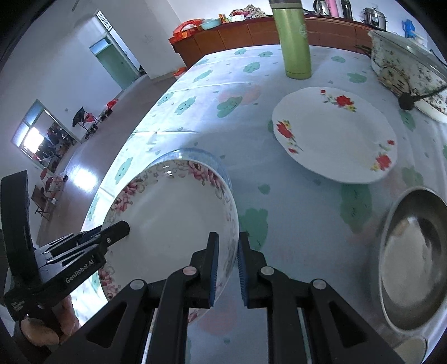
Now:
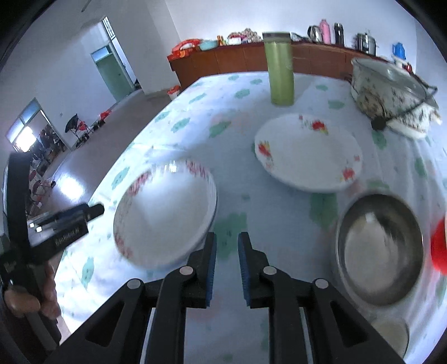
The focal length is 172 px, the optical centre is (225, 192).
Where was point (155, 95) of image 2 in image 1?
[161, 78]
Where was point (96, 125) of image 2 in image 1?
[104, 115]
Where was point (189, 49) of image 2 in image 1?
[191, 29]
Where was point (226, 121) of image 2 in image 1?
[236, 96]
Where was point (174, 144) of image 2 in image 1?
[179, 127]
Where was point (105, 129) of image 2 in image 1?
[113, 117]
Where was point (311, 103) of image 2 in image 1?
[331, 76]
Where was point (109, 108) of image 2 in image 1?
[115, 97]
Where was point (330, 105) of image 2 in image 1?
[351, 78]
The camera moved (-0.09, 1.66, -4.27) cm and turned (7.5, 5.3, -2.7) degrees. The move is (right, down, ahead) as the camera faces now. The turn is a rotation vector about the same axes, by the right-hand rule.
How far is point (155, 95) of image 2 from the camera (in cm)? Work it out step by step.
In image 1: (161, 78)
Lens distortion: too large to triangulate
Depth by eye ~ 322.6 cm
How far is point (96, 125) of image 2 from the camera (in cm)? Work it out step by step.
In image 1: (104, 115)
Lens distortion: too large to triangulate
Depth by eye ~ 348.6 cm
